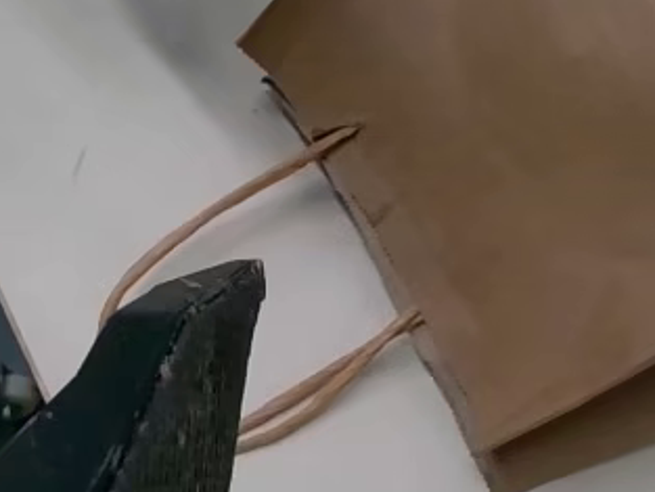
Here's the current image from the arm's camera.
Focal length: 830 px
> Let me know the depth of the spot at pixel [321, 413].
26.0 cm.
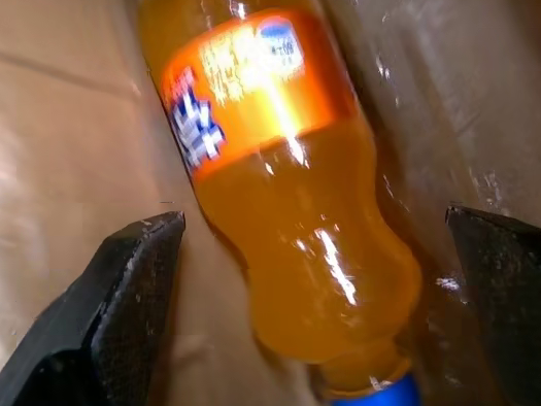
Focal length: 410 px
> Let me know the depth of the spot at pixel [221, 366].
11.3 cm.
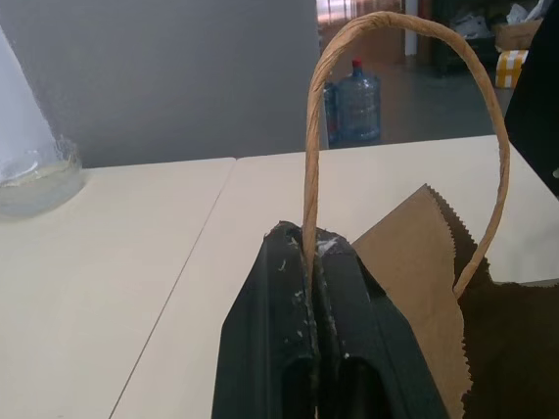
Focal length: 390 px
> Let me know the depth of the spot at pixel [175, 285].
39.8 cm.
